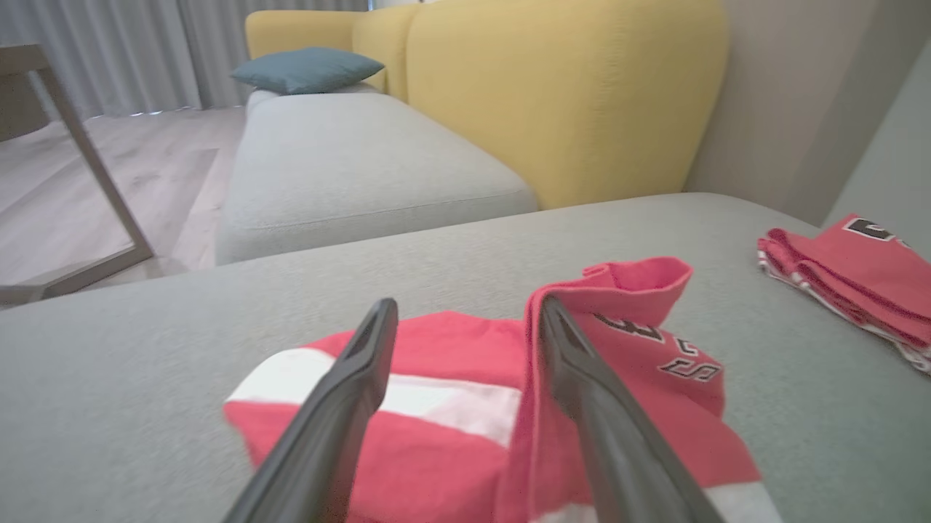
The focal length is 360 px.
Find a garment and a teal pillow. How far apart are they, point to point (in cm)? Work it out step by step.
Garment: at (470, 456), depth ~ 14.5 cm
Teal pillow: at (315, 70), depth ~ 139.4 cm
Offset across the image ~ 108.4 cm
Depth offset = 139.4 - 14.5 = 124.9 cm
Total distance = sqrt(offset across the image**2 + depth offset**2) = sqrt(108.4**2 + 124.9**2) = 165.4 cm
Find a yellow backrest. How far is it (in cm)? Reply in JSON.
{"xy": [573, 84], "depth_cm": 59.6}
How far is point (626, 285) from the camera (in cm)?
13.0
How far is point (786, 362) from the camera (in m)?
0.26
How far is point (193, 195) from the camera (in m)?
1.41
